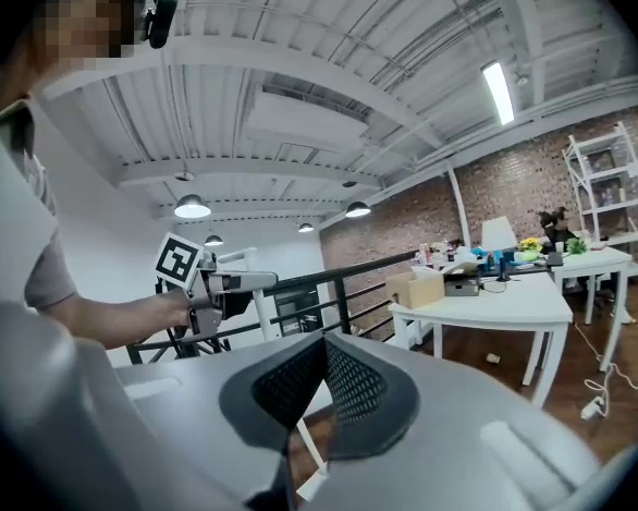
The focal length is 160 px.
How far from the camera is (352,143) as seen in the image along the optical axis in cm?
214.7

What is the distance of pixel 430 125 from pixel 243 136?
3.138m

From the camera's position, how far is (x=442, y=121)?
1.925 meters

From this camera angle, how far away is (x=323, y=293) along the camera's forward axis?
7462 millimetres

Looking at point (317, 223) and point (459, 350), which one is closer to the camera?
point (459, 350)

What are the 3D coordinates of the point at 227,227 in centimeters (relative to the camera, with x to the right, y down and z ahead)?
(-337.9, -102.0, 559.6)

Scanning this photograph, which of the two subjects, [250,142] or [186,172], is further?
[250,142]

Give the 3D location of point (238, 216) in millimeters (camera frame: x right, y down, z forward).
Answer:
(-2865, -1385, 5507)

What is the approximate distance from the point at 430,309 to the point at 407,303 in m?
0.119

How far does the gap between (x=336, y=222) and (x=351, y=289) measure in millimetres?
2594

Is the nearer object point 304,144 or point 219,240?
point 304,144

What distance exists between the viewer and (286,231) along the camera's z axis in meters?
6.640

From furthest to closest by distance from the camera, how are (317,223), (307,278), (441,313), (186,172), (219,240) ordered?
(317,223), (219,240), (186,172), (307,278), (441,313)

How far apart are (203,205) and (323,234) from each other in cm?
555.3

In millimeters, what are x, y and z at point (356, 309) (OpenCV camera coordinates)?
(1395, 2052, 5931)

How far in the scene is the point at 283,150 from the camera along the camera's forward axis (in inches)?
101.50

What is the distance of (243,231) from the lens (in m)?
5.864

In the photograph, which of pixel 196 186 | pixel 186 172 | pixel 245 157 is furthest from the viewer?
pixel 196 186

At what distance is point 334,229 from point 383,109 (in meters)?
4.992

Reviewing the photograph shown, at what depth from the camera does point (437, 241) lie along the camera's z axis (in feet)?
10.275

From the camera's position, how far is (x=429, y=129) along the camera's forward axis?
2024 millimetres

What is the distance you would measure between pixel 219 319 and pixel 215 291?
4.6 centimetres

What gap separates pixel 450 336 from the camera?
142.9 centimetres
